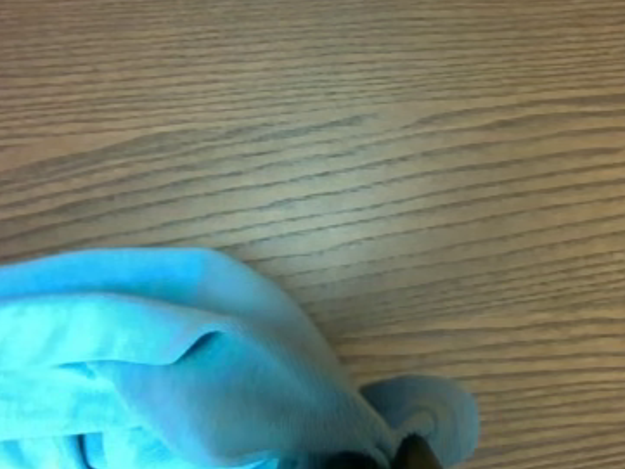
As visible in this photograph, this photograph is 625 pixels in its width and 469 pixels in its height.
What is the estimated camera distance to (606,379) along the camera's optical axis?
0.297 metres

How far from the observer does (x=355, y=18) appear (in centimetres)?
31.8

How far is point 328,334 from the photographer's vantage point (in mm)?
304

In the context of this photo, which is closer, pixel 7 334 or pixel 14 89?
pixel 7 334

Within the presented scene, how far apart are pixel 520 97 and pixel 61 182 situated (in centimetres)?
25.5

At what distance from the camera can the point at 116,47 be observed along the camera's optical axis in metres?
0.321

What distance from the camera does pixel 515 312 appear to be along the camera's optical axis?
302 millimetres

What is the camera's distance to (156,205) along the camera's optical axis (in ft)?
1.027

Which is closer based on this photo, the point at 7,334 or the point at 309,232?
the point at 7,334

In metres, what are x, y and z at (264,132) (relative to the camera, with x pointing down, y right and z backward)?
(-0.055, -0.025, -0.315)

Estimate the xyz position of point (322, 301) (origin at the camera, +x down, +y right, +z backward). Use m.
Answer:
(0.037, 0.007, -0.306)

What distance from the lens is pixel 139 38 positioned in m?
0.321

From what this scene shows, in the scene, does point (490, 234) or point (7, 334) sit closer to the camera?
point (7, 334)

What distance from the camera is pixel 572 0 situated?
0.315 metres

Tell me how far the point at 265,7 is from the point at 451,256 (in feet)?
0.563

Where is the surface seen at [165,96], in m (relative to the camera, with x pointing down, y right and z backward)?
(-0.074, -0.077, -0.318)

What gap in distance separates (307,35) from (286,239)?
114mm

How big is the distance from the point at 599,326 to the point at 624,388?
0.039 metres

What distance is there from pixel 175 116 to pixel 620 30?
0.260m

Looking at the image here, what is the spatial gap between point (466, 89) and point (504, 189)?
61 millimetres

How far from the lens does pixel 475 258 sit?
305 mm
